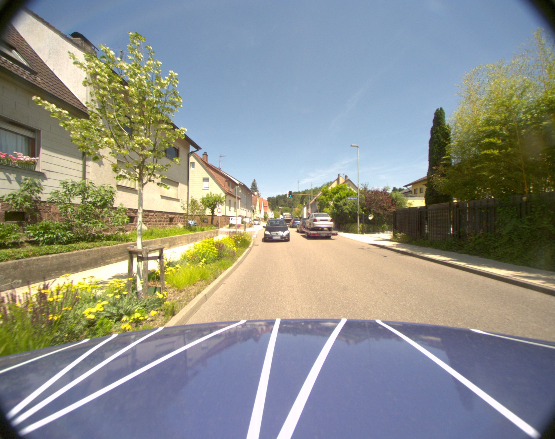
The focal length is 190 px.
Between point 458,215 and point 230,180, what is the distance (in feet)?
85.3

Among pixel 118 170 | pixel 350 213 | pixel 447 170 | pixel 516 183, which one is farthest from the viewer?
pixel 350 213

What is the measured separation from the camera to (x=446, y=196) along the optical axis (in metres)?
8.28

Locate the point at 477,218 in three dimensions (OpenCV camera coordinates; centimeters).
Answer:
(714, -13, 699)

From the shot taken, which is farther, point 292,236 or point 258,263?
point 292,236

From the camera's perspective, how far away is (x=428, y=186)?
10.00m

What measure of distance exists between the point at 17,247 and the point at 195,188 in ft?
73.7

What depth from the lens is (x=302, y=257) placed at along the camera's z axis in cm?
845

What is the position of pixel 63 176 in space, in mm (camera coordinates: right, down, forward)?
(-7939, -1643, 7191)

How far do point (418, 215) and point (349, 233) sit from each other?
9.64 meters

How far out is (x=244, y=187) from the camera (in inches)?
1557

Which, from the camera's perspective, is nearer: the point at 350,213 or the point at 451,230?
the point at 451,230

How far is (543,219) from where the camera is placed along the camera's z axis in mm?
5213

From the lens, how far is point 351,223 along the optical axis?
19.7 m

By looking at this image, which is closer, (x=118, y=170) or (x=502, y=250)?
(x=118, y=170)

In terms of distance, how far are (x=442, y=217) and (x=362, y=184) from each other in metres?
10.7

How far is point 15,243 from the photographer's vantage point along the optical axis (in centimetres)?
497

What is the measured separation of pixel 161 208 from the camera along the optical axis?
12.9 metres

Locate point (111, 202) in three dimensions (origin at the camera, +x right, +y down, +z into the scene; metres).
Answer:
(-6.32, -0.72, 7.37)

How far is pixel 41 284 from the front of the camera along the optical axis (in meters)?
4.38

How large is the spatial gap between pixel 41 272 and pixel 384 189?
20.5 m

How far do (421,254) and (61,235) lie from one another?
12835mm

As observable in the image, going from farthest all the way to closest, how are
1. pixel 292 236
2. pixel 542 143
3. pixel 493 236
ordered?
pixel 292 236, pixel 493 236, pixel 542 143
